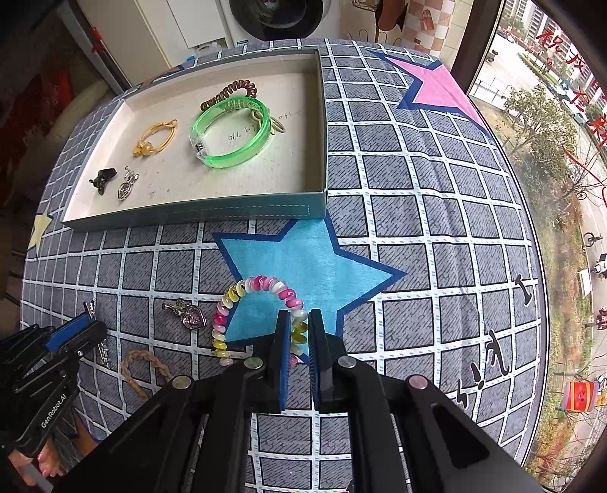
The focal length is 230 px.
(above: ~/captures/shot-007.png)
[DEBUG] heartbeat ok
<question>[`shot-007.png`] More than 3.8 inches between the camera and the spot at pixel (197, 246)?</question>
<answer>Yes</answer>
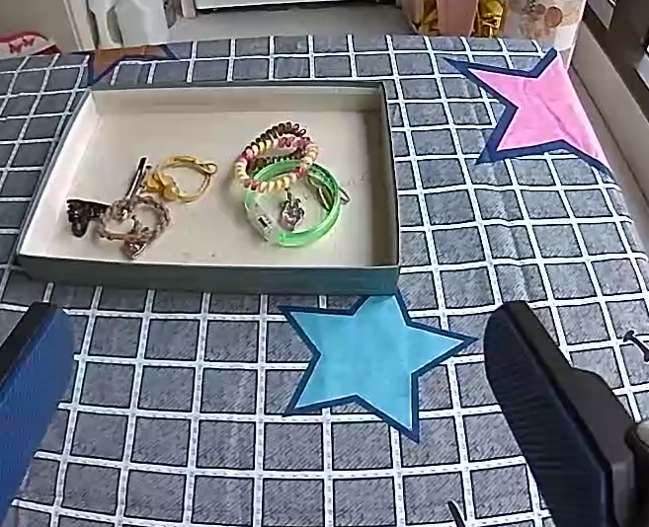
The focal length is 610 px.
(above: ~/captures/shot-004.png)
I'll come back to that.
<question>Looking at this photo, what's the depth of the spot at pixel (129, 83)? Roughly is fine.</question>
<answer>24 inches</answer>
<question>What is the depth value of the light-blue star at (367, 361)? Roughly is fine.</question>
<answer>17 inches</answer>
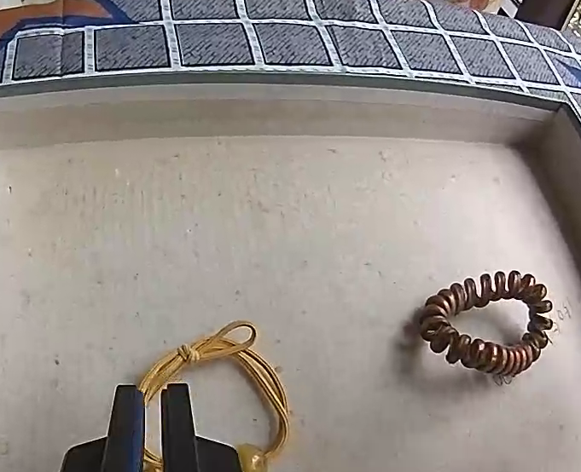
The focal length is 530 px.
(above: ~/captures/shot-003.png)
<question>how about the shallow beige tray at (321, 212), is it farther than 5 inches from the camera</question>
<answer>Yes</answer>
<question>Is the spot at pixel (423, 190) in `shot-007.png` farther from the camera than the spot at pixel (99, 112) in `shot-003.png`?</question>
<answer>No</answer>
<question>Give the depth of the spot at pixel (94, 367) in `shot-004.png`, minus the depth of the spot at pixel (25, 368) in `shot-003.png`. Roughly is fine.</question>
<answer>10 inches</answer>
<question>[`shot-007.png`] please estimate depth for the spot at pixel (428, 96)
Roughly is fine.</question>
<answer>8 inches</answer>
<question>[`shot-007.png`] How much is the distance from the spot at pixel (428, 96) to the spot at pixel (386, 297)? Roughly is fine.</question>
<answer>10 inches</answer>
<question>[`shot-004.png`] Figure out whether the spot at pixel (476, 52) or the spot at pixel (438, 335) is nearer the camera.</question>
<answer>The spot at pixel (438, 335)</answer>
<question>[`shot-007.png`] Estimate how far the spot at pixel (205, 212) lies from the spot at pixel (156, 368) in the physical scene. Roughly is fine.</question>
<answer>5 inches</answer>
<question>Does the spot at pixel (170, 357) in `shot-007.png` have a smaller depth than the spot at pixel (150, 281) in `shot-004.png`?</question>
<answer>Yes</answer>
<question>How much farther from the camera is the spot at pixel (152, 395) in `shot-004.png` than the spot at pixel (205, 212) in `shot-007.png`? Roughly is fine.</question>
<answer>10 inches</answer>
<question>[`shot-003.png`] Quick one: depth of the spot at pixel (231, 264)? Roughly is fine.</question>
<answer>8 inches</answer>
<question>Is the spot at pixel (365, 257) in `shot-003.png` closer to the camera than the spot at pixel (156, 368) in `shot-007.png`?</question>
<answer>No</answer>
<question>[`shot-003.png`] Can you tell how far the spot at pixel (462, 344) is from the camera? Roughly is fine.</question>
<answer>7 inches</answer>
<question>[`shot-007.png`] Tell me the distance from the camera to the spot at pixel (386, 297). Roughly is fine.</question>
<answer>6 inches</answer>
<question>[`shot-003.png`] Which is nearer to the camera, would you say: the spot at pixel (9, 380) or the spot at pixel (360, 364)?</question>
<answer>The spot at pixel (9, 380)</answer>
